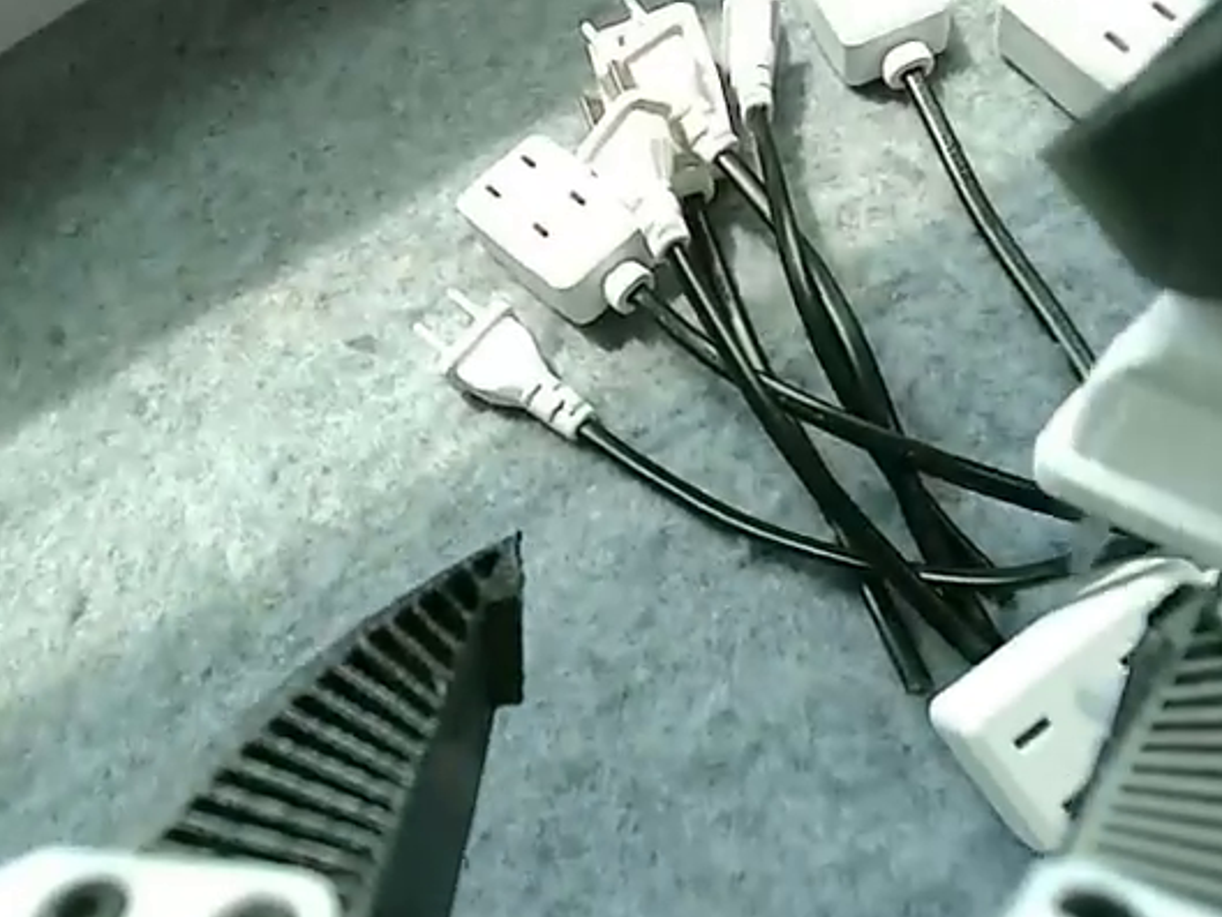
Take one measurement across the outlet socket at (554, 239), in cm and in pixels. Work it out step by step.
Real span ~ 3.4 cm
Opposite edges: (516, 278), (616, 179)
Apparent span = sqrt((616 - 516)**2 + (278 - 179)**2) = 141 px
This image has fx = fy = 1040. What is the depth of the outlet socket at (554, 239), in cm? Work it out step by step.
Distance = focal length * real span / apparent span = 1040 * 3.4 / 141 = 25.1 cm
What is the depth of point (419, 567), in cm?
24.2
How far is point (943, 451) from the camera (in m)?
0.217
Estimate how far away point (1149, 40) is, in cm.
22.5
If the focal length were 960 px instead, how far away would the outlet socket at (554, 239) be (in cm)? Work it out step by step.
Distance = focal length * real span / apparent span = 960 * 3.4 / 141 = 23.1 cm
